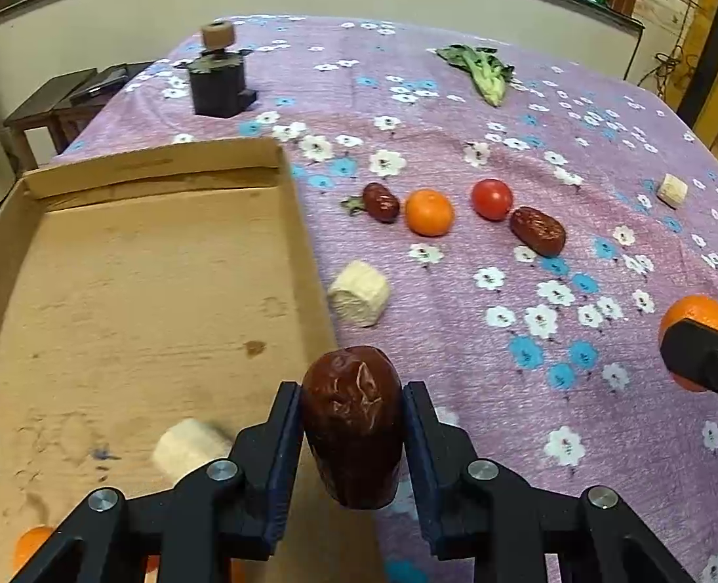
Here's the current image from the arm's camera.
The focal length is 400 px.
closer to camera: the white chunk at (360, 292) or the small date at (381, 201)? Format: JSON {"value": "white chunk"}
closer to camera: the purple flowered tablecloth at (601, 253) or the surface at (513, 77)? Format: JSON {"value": "purple flowered tablecloth at (601, 253)"}
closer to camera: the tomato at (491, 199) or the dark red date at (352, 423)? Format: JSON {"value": "dark red date"}
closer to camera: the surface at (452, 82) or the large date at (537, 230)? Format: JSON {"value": "large date at (537, 230)"}
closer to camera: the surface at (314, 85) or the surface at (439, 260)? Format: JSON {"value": "surface at (439, 260)"}
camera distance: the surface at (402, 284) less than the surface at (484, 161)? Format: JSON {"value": true}
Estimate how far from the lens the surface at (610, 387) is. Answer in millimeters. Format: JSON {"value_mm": 206}
